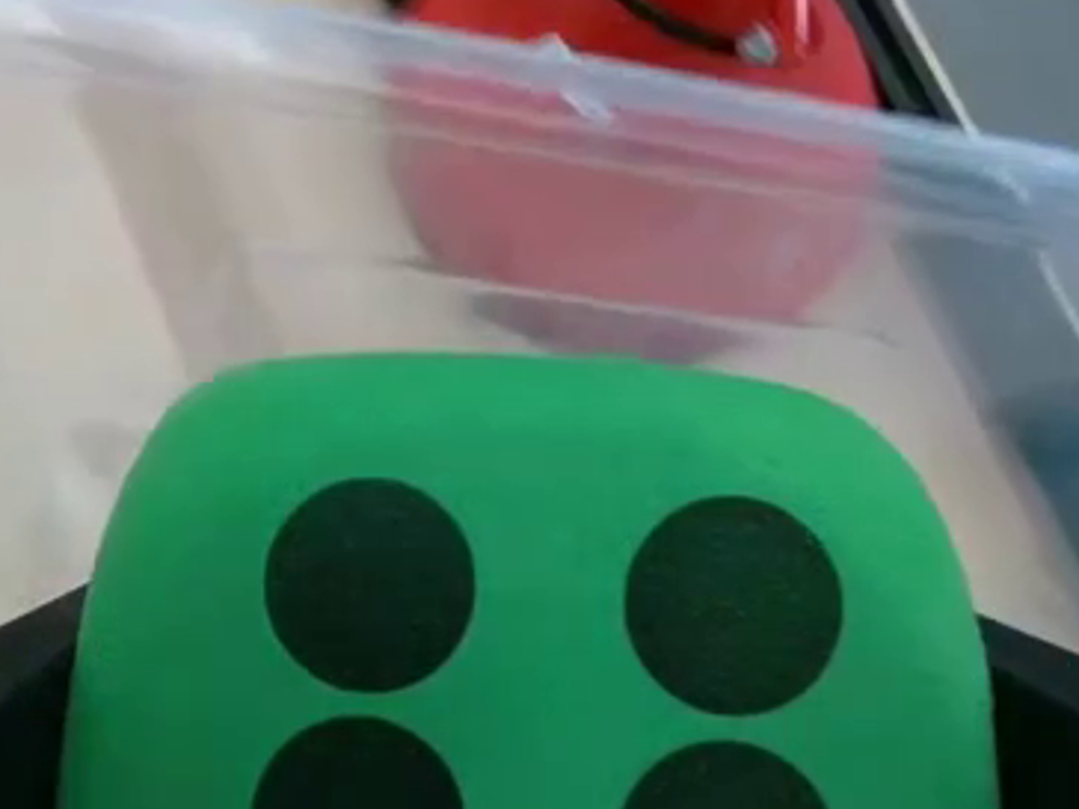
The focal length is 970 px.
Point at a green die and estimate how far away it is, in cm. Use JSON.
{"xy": [532, 680], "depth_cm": 7.0}
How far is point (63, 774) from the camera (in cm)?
7.5
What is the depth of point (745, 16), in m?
0.235
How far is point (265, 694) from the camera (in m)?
0.070
